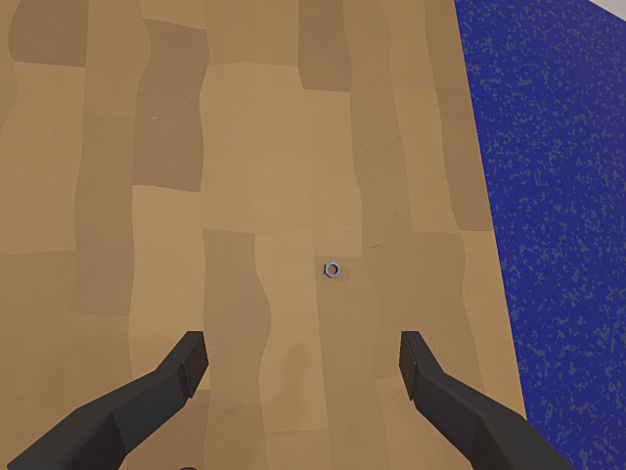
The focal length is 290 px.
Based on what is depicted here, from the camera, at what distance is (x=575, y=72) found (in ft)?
0.925

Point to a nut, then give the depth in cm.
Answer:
(336, 269), 19.6 cm

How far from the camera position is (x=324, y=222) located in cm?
20.3

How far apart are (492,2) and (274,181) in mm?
278

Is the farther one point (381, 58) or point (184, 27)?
point (381, 58)

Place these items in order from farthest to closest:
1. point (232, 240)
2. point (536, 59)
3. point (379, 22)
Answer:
point (536, 59)
point (379, 22)
point (232, 240)

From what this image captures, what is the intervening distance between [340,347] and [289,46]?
221 millimetres

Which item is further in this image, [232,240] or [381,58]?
[381,58]

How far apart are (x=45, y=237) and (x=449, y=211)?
0.869 feet

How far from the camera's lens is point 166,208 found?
0.184 metres

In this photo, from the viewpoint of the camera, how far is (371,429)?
18.5 cm

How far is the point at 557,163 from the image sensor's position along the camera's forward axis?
257mm

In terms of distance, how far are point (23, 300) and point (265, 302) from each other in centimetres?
13.1

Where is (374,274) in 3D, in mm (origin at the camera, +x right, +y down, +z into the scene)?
(42, 28, 204)

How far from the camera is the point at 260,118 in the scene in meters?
0.208

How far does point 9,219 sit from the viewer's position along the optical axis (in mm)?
166

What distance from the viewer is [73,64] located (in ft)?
0.619

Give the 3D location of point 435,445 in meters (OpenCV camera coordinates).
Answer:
(0.080, 0.137, 0.191)
